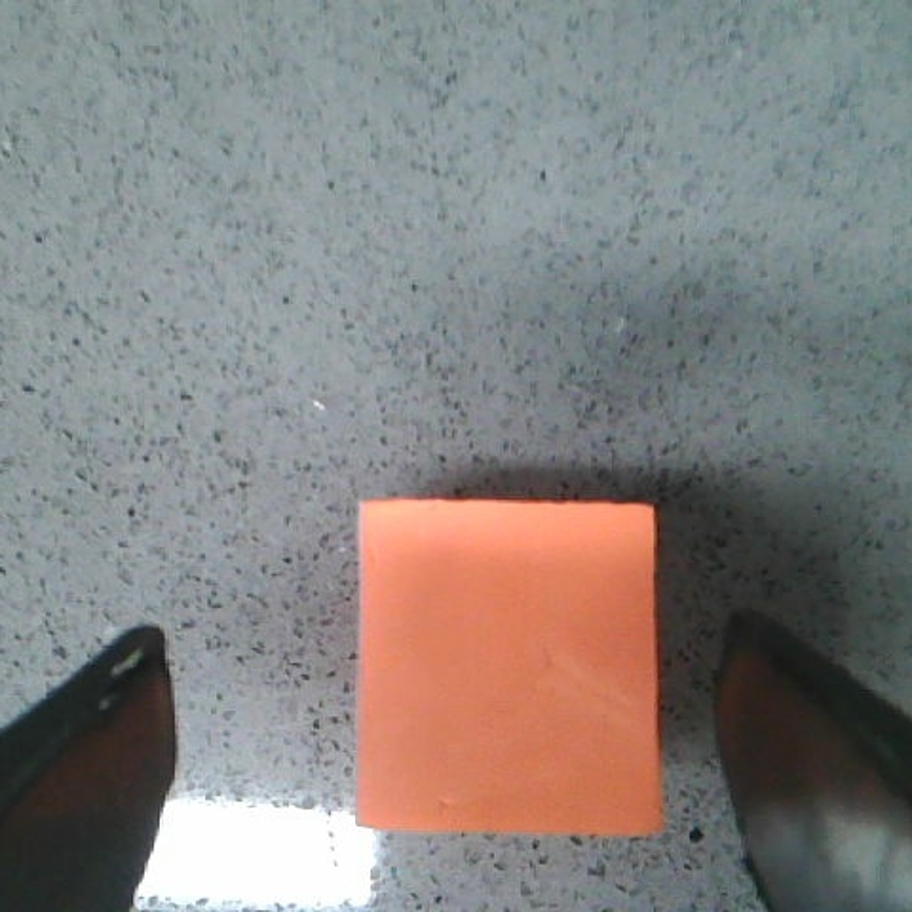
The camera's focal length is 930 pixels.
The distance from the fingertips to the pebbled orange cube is 6.5 cm.
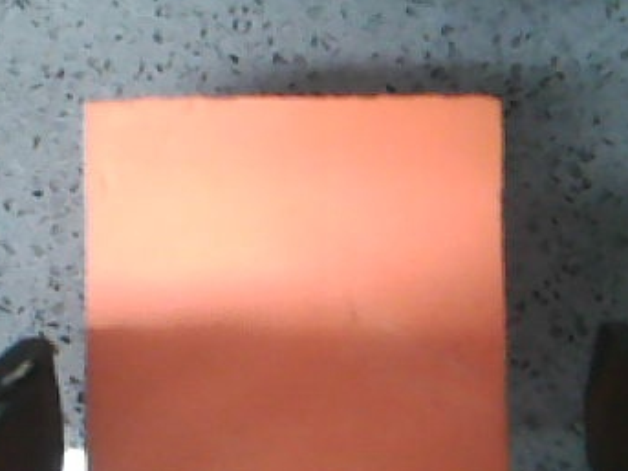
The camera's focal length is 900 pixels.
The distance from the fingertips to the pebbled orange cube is 1.4 cm.
